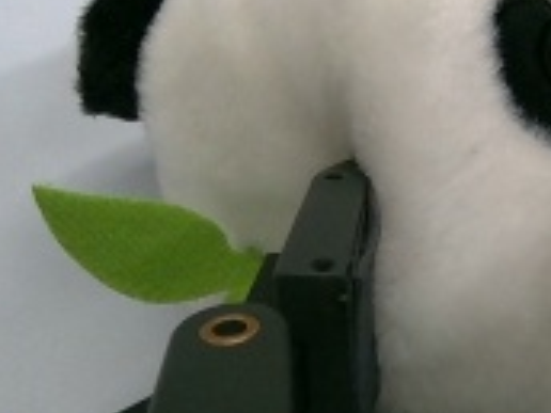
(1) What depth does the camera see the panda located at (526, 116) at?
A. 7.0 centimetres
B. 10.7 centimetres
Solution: B
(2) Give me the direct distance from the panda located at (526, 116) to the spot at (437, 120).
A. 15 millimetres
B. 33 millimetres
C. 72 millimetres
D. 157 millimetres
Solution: A
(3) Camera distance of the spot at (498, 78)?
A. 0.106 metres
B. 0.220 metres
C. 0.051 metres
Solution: A
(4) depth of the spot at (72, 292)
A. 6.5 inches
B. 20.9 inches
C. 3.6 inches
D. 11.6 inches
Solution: A
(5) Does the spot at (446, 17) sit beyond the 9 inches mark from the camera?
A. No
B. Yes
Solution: A
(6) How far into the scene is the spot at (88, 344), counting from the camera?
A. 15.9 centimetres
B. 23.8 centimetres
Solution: A
